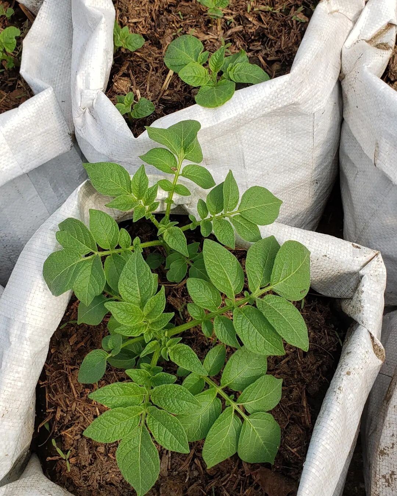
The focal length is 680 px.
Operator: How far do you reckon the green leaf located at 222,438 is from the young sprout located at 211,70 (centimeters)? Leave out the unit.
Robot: 43.6
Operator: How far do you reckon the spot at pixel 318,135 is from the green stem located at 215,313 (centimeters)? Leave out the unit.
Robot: 29.9
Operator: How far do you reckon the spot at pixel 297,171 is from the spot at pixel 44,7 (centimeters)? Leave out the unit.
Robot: 40.1
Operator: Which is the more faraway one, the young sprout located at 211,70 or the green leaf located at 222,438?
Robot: young sprout
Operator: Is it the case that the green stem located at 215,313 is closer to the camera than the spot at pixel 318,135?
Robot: yes
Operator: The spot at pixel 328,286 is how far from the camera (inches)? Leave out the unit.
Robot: 33.8
